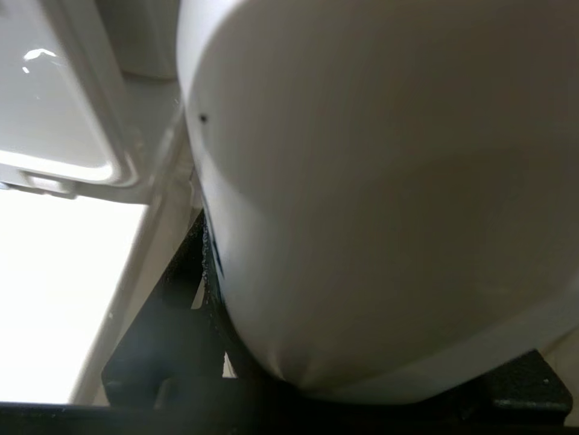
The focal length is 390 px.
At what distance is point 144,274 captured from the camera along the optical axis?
10.77 inches

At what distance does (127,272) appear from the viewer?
248 mm

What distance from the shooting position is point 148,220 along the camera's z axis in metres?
0.262

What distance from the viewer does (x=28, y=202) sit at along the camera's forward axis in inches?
9.55
